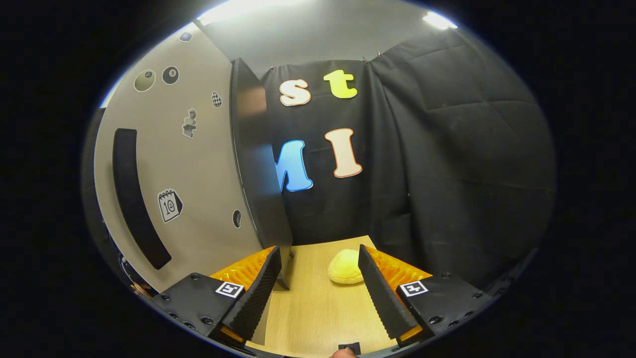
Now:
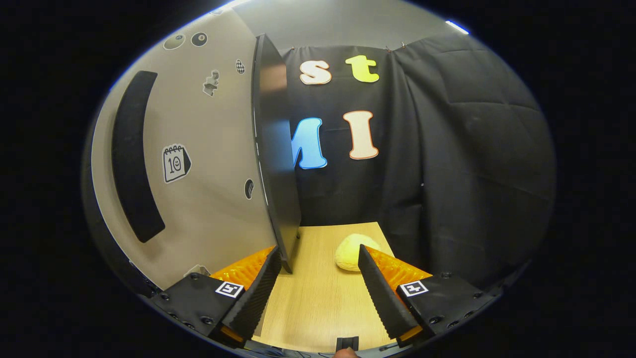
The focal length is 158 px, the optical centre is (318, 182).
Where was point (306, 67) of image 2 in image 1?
[285, 88]
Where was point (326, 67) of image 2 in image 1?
[305, 86]
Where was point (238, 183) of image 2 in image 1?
[226, 214]
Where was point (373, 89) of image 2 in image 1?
[352, 105]
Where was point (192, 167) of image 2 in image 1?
[184, 207]
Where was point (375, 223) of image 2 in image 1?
[367, 237]
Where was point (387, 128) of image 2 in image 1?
[369, 143]
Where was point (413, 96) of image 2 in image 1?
[391, 107]
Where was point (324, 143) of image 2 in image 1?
[308, 165]
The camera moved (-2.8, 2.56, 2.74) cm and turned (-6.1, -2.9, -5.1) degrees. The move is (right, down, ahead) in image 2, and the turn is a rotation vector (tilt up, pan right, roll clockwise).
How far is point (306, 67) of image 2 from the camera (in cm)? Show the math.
Match in image 1: (285, 88)
Lens distortion: too large to triangulate
Depth by eye ~ 76.4 cm
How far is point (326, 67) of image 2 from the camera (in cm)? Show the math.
Match in image 1: (305, 86)
Lens distortion: too large to triangulate
Depth by eye ~ 76.3 cm
